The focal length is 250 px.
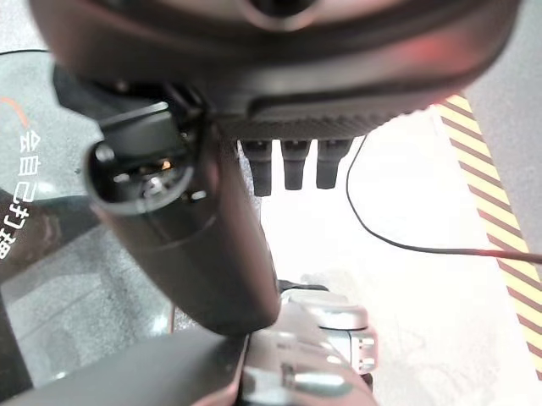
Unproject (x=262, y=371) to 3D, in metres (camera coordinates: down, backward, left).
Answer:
(0.049, -0.078, 0.002)

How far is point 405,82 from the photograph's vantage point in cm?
4.7

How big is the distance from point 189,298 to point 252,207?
0.092ft

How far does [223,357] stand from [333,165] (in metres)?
0.104

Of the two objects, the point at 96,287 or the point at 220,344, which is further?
the point at 96,287

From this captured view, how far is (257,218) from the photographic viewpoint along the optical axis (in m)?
0.073

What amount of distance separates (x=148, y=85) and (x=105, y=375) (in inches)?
2.95

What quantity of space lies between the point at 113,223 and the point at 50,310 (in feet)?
0.952

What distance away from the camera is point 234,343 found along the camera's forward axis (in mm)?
85

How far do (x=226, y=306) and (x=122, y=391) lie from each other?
3.1 cm

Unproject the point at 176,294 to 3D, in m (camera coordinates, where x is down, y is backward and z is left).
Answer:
(0.021, -0.063, 0.023)

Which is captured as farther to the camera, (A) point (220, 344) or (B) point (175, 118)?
(A) point (220, 344)

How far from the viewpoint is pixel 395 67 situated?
0.044 m

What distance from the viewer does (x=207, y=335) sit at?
8.6cm

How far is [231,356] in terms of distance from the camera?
0.079m

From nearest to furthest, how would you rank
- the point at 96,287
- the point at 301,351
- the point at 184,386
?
the point at 184,386 < the point at 301,351 < the point at 96,287

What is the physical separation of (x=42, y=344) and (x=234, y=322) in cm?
28.0

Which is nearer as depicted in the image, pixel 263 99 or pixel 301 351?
pixel 263 99

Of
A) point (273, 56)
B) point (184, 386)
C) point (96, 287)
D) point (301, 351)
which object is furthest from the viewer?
point (96, 287)

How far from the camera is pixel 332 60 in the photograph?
4.3 cm

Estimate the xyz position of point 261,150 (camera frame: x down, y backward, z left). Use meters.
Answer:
(-0.029, -0.121, 0.004)

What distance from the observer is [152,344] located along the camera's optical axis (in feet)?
0.282

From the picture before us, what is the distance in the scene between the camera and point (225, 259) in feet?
0.197
